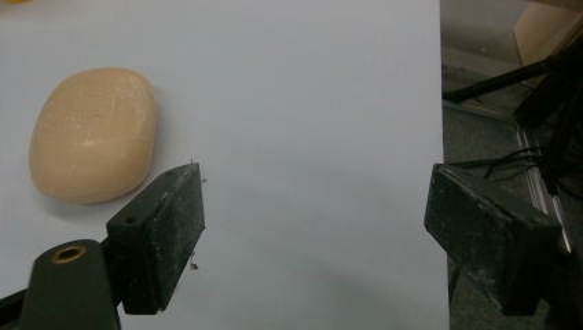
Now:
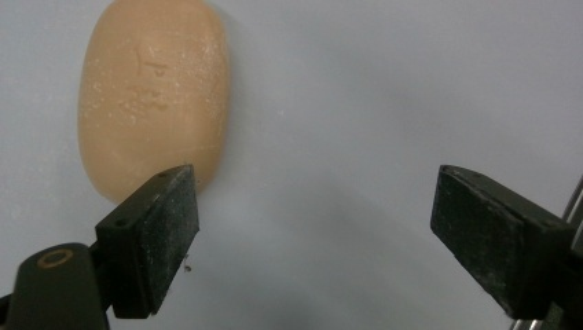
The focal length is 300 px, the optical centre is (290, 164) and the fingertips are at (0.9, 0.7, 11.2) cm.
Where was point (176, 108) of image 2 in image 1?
[112, 115]
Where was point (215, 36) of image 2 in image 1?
[142, 81]
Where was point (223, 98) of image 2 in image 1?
[150, 112]
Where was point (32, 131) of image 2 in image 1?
out of view
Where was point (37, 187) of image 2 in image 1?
out of view
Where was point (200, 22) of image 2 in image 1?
[130, 75]
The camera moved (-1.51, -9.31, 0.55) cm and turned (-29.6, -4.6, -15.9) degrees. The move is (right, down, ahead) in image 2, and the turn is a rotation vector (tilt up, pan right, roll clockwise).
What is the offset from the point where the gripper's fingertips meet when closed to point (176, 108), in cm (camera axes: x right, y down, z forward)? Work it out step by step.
In image 1: (112, 115)
Lens distortion: small
Without the rotation = (112, 115) rotated by (29.6, 4.6, 15.9) degrees = (144, -132)
Shift in y = -132 − 108 = -240 px
Pixels from centre = -132 − 164 = -296 px
Depth = (focal length × move down − pixels from centre × move ahead) / shift = (300 × (-9.31) − (-296) × 0.55) / (-240) = (-2793 − (-162.8)) / (-240) = -2630.2 / (-240) = 11.0 cm
Right of the camera = (x − centre x) × depth / focal length = (176 − 290) × 11.0 / 300 = -4.2 cm
Down from the camera = (y − centre y) × depth / focal length = (108 − 164) × 11.0 / 300 = -2.1 cm
From the fingertips = (right, down, depth) − fingertips = (-4.2, -2.1, 11.0) − (0.9, 0.7, 11.2) = (-5.1, -2.8, -0.2) cm
Between the fingers? no
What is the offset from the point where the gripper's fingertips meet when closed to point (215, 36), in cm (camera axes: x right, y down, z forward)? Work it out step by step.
In image 1: (142, 81)
Lens distortion: small
Without the rotation = (142, 81) rotated by (29.6, 4.6, 15.9) degrees = (183, -182)
Shift in y = -182 − 36 = -218 px
Pixels from centre = -182 − 164 = -346 px
Depth = (focal length × move down − pixels from centre × move ahead) / shift = (300 × (-9.31) − (-346) × 0.55) / (-218) = (-2793 − (-190.3)) / (-218) = -2602.7 / (-218) = 11.9 cm
Right of the camera = (x − centre x) × depth / focal length = (215 − 290) × 11.9 / 300 = -3.0 cm
Down from the camera = (y − centre y) × depth / focal length = (36 − 164) × 11.9 / 300 = -5.1 cm
From the fingertips = (right, down, depth) − fingertips = (-3.0, -5.1, 11.9) − (0.9, 0.7, 11.2) = (-3.9, -5.8, 0.7) cm
Between the fingers? no
